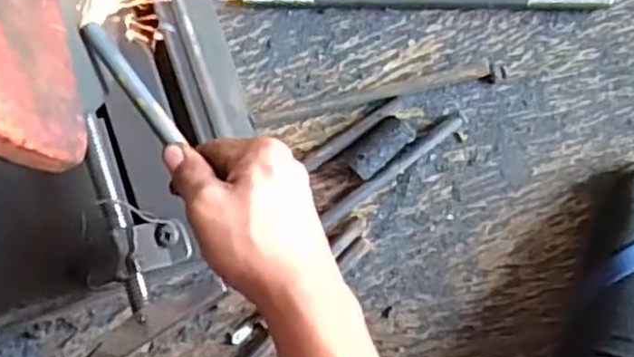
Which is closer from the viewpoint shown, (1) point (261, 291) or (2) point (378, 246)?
(1) point (261, 291)

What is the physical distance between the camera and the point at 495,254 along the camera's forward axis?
56.9cm

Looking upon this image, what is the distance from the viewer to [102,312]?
0.622 metres

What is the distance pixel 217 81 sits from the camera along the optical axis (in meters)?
0.557

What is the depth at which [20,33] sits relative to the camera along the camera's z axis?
296 millimetres

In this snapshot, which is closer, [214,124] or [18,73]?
[18,73]

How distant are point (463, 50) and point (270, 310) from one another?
0.318 m

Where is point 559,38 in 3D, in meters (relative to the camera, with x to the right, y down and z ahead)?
(0.196, -0.113, 0.566)

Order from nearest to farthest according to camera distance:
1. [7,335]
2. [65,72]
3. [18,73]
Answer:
[18,73] → [65,72] → [7,335]

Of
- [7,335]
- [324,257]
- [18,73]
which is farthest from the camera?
[7,335]

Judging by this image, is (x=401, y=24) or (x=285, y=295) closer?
(x=285, y=295)

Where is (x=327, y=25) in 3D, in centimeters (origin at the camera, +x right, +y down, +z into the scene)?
(0.9, -13.0, 59.7)

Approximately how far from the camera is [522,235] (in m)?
0.566

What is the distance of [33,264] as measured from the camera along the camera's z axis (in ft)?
1.852

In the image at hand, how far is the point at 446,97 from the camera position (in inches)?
22.70

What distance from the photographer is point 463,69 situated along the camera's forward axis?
57.4 cm

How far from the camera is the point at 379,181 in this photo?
575mm

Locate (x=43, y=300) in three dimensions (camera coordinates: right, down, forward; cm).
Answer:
(-21.4, 9.5, 56.2)

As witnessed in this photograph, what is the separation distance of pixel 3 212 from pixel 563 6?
47.5cm

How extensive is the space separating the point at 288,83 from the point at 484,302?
0.790ft

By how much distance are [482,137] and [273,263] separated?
27.9 centimetres

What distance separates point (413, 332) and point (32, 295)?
0.996 ft

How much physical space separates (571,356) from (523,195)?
0.130 m
